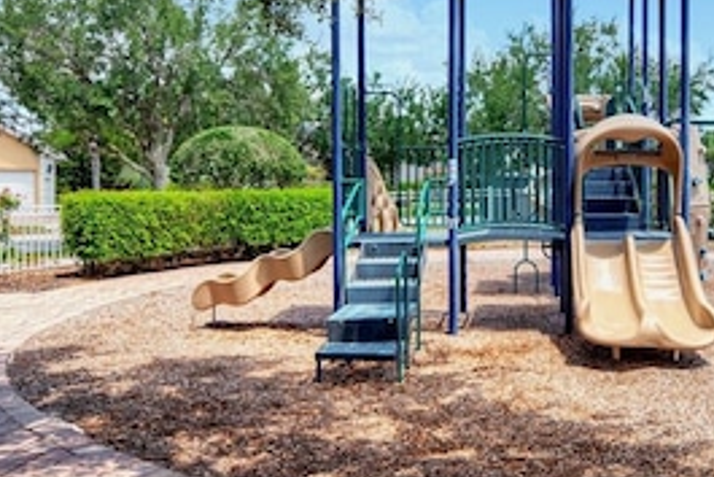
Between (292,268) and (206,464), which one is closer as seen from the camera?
(206,464)

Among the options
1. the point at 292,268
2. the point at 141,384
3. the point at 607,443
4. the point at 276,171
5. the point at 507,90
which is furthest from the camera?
the point at 507,90

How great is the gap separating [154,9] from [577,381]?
22939mm

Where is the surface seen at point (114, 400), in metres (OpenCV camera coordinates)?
(-1.60, 1.10, 6.21)

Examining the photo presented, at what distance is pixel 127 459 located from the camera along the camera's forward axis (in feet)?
16.0

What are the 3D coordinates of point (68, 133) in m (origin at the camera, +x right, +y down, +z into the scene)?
(-9.98, -3.90, 31.79)

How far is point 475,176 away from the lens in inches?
328

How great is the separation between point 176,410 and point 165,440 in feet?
2.12

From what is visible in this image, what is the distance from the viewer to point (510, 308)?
953 cm

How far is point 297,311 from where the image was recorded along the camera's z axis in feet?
33.0

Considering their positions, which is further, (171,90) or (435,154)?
(171,90)

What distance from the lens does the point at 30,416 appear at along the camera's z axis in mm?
5888

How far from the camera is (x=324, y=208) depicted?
16.5m

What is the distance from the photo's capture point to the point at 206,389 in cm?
642

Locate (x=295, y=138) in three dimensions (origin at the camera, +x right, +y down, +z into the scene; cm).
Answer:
(-188, -341, 2806)

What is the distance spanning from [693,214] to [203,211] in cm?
857

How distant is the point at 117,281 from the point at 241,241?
9.05 feet

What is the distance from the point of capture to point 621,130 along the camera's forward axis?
7329mm

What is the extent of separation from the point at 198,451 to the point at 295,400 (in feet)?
3.68

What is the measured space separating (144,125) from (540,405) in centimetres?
2417

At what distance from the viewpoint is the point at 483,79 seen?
25.0 metres

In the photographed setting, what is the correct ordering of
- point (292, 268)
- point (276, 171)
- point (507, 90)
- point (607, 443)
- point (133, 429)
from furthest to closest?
point (507, 90)
point (276, 171)
point (292, 268)
point (133, 429)
point (607, 443)

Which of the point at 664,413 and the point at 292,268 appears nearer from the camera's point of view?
the point at 664,413
